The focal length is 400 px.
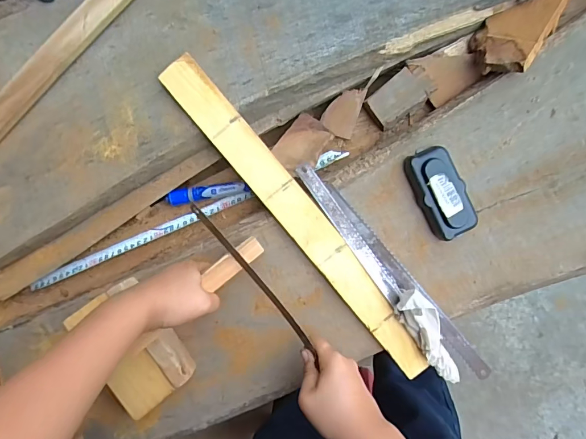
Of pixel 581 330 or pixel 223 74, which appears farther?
pixel 581 330

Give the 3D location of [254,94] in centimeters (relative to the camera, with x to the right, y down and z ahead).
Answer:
(-4.7, -15.0, 47.7)

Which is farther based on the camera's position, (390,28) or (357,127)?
(357,127)

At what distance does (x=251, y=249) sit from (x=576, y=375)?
3.675ft

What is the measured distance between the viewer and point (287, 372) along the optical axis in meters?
0.501

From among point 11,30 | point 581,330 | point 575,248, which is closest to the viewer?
point 575,248

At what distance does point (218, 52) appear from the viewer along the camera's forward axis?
19.07 inches

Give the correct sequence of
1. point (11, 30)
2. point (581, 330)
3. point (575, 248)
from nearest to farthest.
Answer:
point (575, 248)
point (11, 30)
point (581, 330)

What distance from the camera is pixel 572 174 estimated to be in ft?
1.502

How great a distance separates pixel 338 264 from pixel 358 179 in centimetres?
10.5

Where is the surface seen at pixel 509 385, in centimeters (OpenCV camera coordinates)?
(61.4, 47.0, 112.8)

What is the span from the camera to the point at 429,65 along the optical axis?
0.475 m

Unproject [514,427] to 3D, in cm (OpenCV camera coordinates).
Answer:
(63.3, 59.4, 113.6)

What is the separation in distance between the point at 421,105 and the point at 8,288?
1.942ft

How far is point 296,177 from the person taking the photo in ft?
1.562

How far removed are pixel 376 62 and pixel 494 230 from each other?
0.800ft

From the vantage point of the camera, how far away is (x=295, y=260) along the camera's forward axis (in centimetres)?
49.4

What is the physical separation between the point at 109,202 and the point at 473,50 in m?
0.487

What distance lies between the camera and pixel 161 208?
0.542m

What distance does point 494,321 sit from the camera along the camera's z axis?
1.112 metres

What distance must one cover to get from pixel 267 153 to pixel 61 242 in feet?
0.972

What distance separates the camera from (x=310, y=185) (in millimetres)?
477
